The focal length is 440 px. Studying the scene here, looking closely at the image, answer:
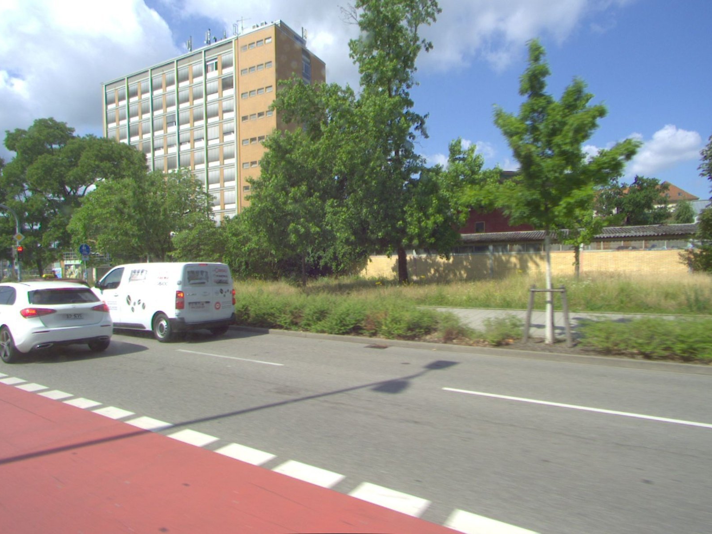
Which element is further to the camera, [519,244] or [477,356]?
[519,244]

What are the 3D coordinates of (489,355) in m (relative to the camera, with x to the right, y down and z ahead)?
(2.59, 1.66, 8.60)

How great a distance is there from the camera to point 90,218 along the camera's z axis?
26208 mm

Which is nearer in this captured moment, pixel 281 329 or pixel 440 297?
pixel 281 329

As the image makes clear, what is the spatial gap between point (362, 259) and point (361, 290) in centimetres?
1337

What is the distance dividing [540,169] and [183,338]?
28.9 feet

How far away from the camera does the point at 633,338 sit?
26.1 ft

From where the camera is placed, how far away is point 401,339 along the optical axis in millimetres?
10037

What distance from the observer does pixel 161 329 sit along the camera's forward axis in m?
10.1

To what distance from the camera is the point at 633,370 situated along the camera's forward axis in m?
7.37

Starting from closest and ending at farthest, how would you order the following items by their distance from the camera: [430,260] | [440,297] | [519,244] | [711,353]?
[711,353] < [440,297] < [519,244] < [430,260]

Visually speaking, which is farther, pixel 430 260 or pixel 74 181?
pixel 74 181

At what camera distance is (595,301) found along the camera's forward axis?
47.0ft

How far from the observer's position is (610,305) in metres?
13.9

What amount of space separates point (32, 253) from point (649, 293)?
59.2 metres

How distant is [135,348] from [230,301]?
2549 mm

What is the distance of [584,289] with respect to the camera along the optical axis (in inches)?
575

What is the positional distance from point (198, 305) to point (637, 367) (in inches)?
352

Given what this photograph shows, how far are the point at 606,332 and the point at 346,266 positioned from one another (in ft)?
86.5

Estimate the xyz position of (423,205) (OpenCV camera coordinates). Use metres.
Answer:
(3.10, -2.70, 20.24)

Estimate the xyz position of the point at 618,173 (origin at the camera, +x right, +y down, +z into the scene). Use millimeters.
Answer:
(4811, -1645, 8290)

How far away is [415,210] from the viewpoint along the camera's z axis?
20.2 m

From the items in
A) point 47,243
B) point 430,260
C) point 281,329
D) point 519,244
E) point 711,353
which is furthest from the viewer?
point 47,243
